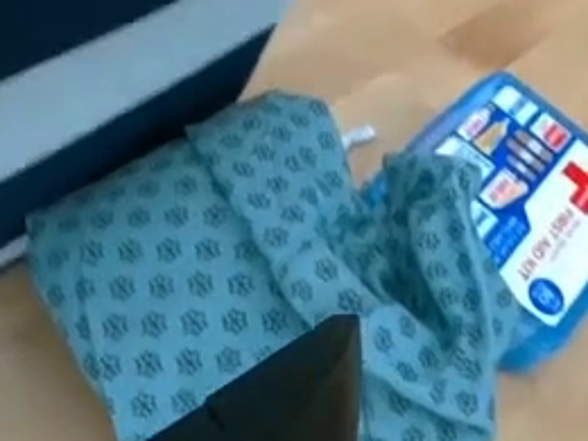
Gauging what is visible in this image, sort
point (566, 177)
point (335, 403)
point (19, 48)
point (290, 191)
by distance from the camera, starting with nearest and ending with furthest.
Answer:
1. point (335, 403)
2. point (19, 48)
3. point (290, 191)
4. point (566, 177)

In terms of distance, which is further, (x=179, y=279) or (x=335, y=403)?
(x=179, y=279)

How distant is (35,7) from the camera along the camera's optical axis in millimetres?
214

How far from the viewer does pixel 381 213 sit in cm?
35.6

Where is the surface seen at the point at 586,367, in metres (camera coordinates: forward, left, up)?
(0.415, -0.175, -0.088)

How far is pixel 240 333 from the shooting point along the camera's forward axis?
0.944 feet

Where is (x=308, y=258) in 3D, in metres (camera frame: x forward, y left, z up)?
(0.281, -0.007, -0.015)

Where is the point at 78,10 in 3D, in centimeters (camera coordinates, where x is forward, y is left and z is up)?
(23.0, 6.2, 6.2)

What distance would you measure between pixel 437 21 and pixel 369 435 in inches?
17.24

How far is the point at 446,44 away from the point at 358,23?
87 millimetres

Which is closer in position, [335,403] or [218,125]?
[335,403]

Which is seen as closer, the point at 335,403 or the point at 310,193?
the point at 335,403

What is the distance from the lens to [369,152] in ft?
1.55

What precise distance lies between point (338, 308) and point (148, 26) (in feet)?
0.39

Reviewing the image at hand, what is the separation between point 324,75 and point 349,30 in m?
0.07

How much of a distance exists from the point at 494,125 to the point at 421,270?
171mm

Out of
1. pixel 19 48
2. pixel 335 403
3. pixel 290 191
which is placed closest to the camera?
pixel 335 403

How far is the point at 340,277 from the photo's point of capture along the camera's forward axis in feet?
0.91

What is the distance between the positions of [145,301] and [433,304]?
11.4 centimetres

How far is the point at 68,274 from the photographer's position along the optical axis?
1.004 ft

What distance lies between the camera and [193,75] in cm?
33.4

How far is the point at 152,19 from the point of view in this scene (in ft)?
0.88

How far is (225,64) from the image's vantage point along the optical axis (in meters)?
0.35
